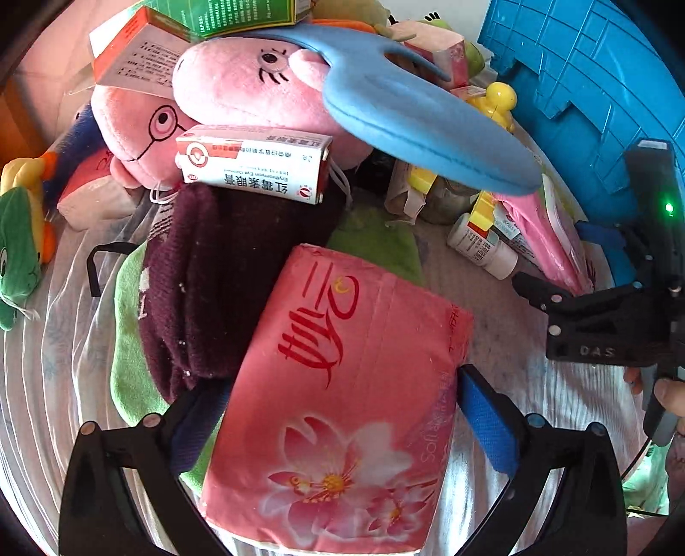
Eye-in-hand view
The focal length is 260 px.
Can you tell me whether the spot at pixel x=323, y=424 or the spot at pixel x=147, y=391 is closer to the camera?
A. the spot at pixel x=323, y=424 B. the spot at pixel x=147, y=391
A. the spot at pixel x=323, y=424
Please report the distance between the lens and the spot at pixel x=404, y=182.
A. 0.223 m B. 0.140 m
B. 0.140 m
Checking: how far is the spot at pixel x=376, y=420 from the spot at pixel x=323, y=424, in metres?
0.017 m
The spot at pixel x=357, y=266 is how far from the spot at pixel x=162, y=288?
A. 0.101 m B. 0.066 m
B. 0.066 m
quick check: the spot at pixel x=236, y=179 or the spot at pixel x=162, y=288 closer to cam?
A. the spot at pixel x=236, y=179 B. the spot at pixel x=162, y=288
B. the spot at pixel x=162, y=288
